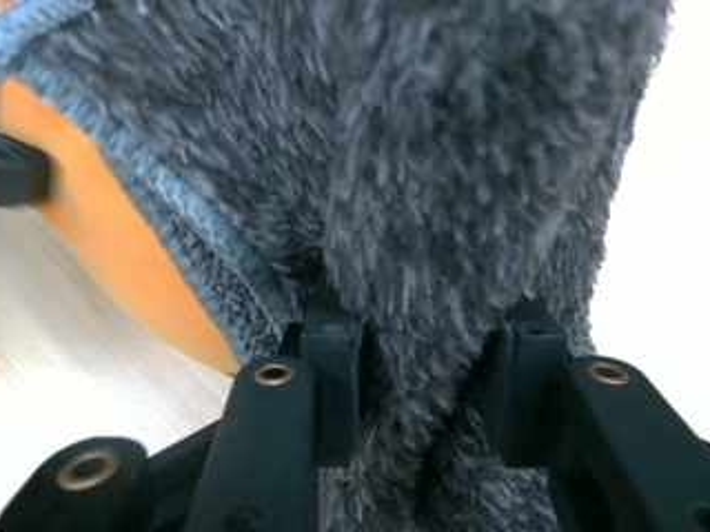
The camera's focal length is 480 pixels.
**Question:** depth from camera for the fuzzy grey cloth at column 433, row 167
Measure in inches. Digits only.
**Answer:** 2.8

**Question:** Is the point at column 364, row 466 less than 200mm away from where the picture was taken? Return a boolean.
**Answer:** true

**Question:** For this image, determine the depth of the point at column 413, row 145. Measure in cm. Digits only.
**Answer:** 7.1

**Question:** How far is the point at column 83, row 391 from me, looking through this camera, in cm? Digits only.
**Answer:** 17.6

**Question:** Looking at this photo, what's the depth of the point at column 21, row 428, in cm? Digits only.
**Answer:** 17.1

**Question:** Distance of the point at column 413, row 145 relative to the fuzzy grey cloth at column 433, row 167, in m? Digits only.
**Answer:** 0.004

